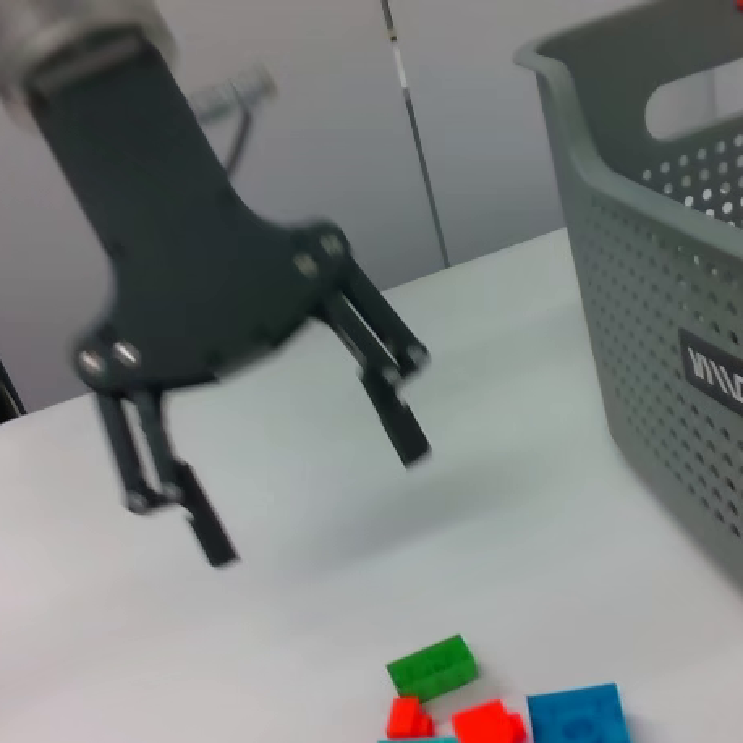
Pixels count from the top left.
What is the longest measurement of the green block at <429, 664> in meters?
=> 0.031
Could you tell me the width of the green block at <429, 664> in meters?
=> 0.018
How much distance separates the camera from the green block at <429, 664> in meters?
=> 0.370
